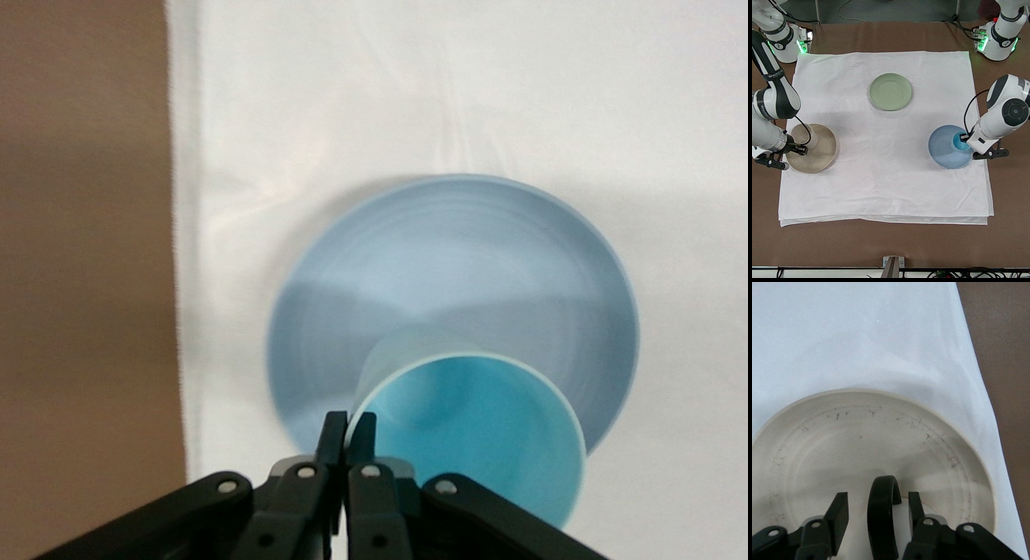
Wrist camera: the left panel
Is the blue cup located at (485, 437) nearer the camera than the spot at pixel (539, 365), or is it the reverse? blue cup located at (485, 437)
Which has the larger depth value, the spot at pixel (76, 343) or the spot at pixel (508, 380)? spot at pixel (76, 343)
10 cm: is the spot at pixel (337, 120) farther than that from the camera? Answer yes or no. Yes
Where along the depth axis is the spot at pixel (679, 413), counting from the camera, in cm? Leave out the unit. 27.8
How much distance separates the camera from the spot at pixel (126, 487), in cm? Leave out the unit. 27.9
